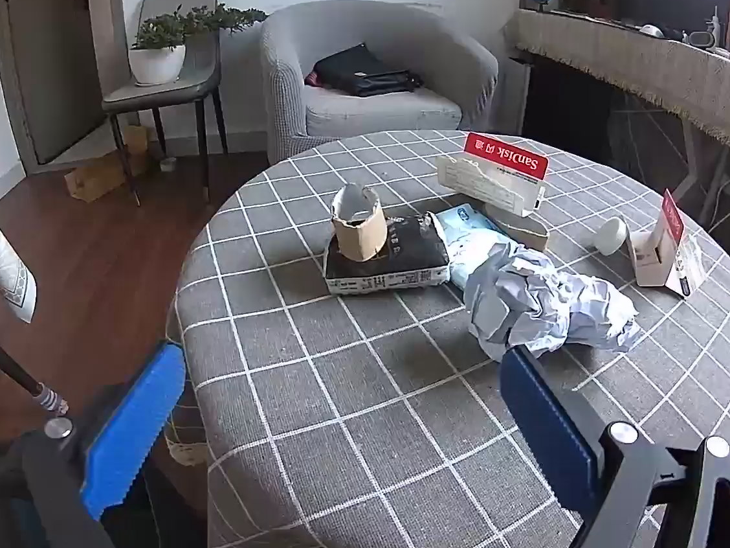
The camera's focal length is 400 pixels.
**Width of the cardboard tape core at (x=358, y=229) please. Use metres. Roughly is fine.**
0.03 m.

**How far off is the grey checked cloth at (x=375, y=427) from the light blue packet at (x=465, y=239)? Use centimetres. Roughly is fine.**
14 cm.

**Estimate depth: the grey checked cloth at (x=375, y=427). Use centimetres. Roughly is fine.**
16 cm.

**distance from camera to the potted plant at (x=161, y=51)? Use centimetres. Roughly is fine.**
120 cm.

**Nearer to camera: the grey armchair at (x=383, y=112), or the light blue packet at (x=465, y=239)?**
The light blue packet.

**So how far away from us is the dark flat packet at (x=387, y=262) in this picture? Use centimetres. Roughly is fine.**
22 cm.

